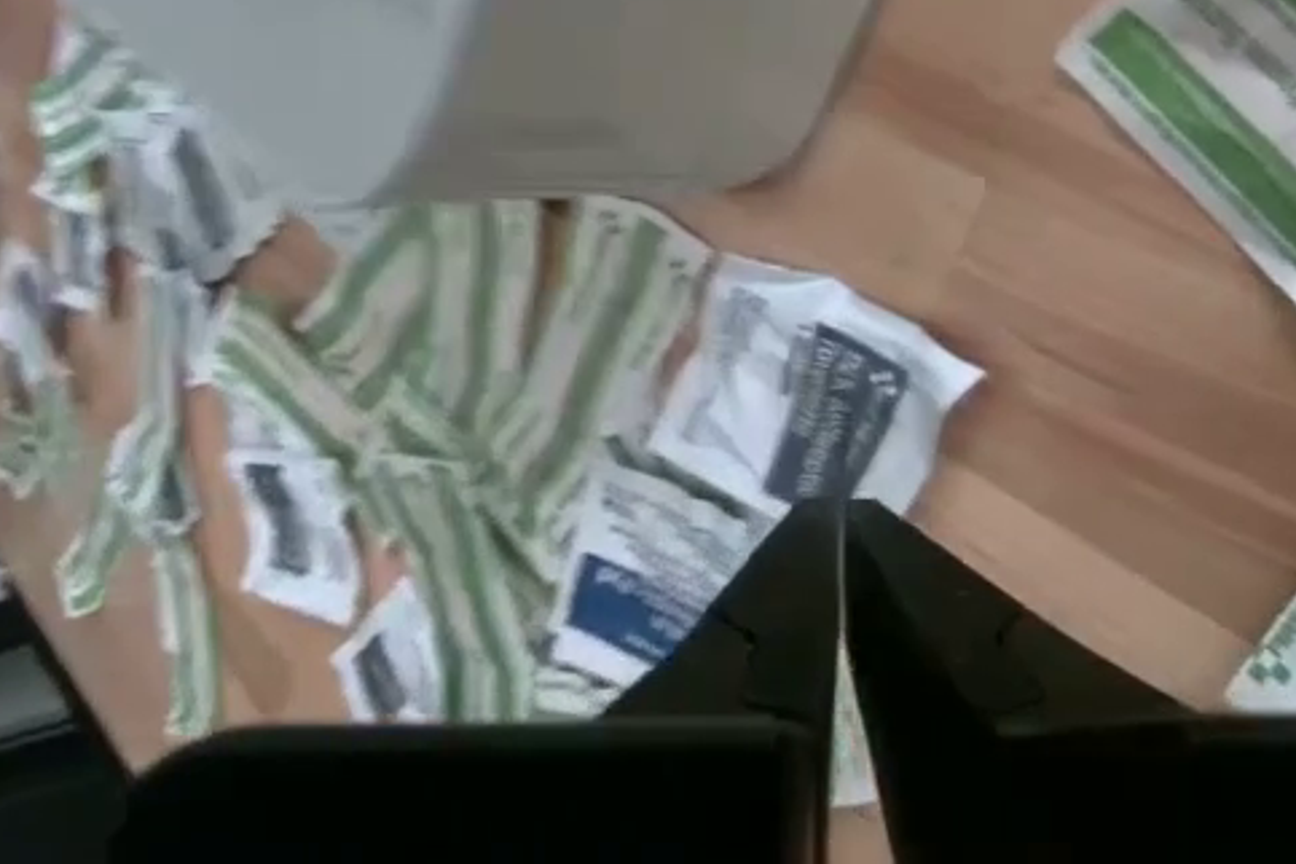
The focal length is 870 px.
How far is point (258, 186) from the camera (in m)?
0.258
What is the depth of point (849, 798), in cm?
16.3
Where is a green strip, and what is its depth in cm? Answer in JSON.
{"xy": [1294, 216], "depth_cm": 11.5}
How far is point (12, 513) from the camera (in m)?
0.421
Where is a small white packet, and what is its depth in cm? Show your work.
Location: (304, 567)
Opposite edges: (288, 454), (306, 616)
Apparent span = sqrt((306 - 288)^2 + (616 - 454)^2) = 163 px
Physical span: about 5.1 cm
Depth = focal length * physical span / apparent span = 870 * 5.1 / 163 = 27.2 cm
